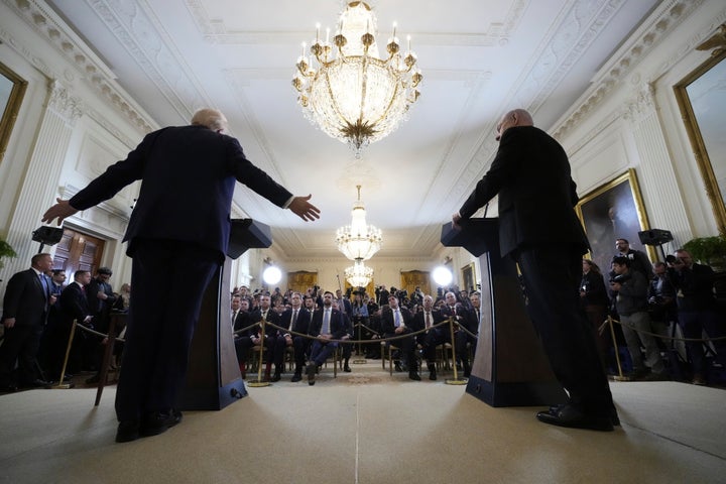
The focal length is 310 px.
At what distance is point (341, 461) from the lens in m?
0.92

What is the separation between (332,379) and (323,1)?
4978 mm

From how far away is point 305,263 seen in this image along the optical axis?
1647cm

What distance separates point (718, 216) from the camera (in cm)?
358

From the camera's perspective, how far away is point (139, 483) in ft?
2.54

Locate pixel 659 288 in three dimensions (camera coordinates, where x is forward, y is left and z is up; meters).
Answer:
(3.73, -3.53, -0.56)

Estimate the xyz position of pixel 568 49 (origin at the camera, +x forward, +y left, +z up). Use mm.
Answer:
(4602, -3012, 2819)

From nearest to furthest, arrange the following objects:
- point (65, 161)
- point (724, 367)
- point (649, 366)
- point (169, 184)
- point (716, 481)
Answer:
1. point (716, 481)
2. point (169, 184)
3. point (724, 367)
4. point (649, 366)
5. point (65, 161)

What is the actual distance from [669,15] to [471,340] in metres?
4.89

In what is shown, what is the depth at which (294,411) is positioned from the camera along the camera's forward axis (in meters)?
1.51

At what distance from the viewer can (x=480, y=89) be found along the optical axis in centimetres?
539

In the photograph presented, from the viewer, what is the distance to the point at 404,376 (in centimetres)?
445

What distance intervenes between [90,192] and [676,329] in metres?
5.98

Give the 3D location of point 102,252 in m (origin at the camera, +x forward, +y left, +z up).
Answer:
(5.56, 4.62, -0.19)

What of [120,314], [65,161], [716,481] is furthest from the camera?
[65,161]

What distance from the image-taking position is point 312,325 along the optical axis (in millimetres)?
5547

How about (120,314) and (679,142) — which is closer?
(120,314)

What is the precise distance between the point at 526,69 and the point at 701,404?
5001mm

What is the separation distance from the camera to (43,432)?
1.21 meters

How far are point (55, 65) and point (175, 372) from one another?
5484 millimetres

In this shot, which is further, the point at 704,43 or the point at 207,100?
the point at 207,100

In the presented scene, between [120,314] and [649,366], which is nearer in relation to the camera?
[120,314]

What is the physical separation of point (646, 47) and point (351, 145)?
185 inches
